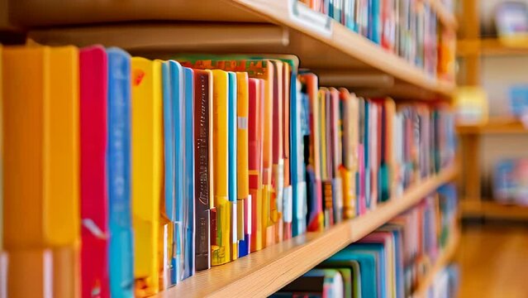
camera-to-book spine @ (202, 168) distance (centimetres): 144
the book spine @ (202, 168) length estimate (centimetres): 23
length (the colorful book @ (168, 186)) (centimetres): 24
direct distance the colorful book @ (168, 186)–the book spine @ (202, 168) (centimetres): 12
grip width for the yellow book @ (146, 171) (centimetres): 3
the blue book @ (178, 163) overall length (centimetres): 24
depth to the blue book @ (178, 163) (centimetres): 137
